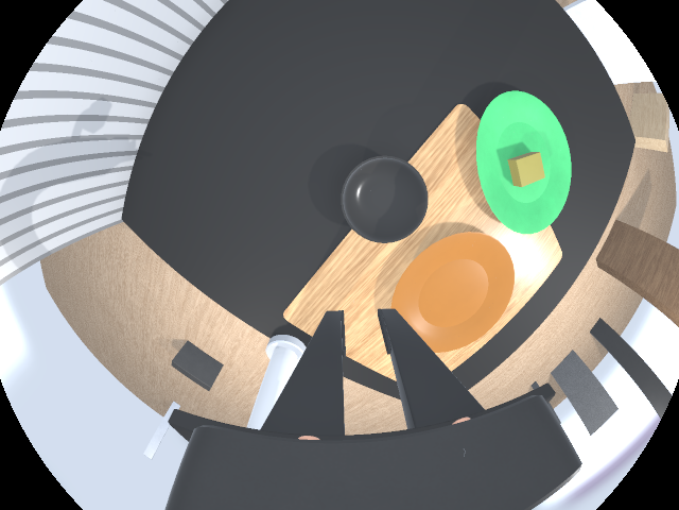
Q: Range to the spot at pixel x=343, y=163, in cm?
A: 32.3
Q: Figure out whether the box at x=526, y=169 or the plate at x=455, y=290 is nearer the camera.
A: box
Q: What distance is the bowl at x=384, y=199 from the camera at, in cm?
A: 33.4
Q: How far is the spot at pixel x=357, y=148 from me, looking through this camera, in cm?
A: 31.4
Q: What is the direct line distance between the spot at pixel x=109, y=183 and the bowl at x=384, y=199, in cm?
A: 55.9
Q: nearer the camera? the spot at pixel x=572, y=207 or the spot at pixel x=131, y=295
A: spot at pixel x=572, y=207
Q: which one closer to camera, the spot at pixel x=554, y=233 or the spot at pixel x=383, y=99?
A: spot at pixel x=383, y=99
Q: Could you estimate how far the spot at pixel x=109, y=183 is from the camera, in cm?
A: 27.7
